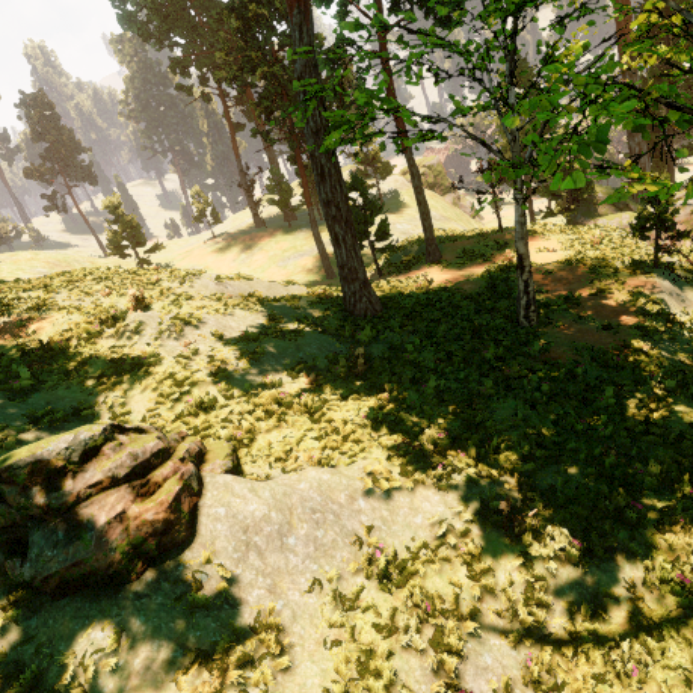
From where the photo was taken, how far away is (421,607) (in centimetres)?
744

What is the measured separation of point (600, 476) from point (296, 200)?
60941 mm

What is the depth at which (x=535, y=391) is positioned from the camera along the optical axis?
1147cm

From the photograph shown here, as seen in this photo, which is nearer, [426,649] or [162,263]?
[426,649]

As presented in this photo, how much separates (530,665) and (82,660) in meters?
5.99

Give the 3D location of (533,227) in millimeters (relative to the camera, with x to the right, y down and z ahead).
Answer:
(11768, -7505, 29082)

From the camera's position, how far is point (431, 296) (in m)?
17.8

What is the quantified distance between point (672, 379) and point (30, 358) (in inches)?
621

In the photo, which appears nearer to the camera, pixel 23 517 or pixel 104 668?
pixel 104 668

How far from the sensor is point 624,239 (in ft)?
79.7

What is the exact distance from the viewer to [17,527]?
688 centimetres

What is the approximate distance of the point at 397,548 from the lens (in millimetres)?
8193

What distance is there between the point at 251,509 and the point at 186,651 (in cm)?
201

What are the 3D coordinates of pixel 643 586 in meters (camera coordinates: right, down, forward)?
(4.74, 3.79, 7.57)

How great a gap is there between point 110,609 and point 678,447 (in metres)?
10.5

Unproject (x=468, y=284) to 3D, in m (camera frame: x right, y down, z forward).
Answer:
(4.84, -2.46, 18.52)

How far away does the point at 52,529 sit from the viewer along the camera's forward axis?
6730 millimetres

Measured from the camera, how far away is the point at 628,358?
1273 centimetres

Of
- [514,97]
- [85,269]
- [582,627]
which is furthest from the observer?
[85,269]

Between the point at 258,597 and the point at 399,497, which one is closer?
the point at 258,597

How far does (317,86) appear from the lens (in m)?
11.7

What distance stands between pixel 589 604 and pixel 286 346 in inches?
371

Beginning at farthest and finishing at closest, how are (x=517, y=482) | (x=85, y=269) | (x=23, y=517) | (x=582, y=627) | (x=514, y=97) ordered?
(x=85, y=269) → (x=514, y=97) → (x=517, y=482) → (x=582, y=627) → (x=23, y=517)
